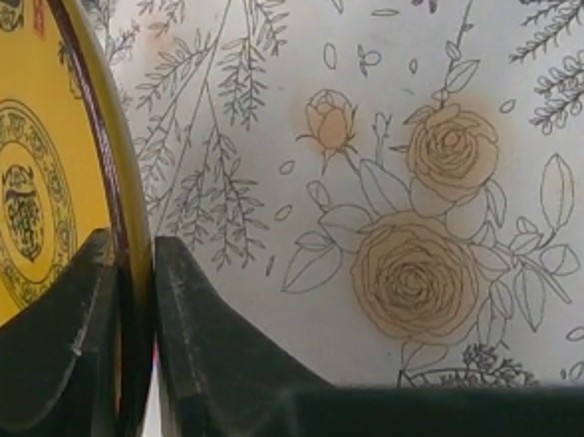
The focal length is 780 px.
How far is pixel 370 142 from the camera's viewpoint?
25.3 cm

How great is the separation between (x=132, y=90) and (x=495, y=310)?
0.148 m

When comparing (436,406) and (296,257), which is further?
(296,257)

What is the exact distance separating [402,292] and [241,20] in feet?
0.344

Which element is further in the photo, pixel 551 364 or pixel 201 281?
pixel 551 364

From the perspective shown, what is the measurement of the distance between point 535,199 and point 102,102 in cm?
14.5

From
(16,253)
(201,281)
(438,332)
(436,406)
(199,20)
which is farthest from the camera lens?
(199,20)

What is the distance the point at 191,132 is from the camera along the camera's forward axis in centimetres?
28.1

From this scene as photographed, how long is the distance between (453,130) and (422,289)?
0.161 feet

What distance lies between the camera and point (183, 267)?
0.120m

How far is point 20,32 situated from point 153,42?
12.0 centimetres

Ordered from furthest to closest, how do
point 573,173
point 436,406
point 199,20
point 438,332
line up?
point 199,20, point 438,332, point 573,173, point 436,406

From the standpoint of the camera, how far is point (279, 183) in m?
0.268

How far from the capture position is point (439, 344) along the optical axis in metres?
0.250

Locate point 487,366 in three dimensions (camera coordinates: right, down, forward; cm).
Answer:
(5.5, 4.2, 24.5)

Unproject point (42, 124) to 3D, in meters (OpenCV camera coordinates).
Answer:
(-0.056, -0.021, 0.170)

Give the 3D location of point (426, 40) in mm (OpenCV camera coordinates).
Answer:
(40, -54, 242)

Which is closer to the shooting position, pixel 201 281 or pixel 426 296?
pixel 201 281

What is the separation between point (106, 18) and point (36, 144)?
0.440 ft

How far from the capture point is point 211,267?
28.2 centimetres

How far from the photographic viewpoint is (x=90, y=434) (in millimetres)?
88

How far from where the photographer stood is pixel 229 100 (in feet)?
0.895

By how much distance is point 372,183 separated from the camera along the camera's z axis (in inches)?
10.00
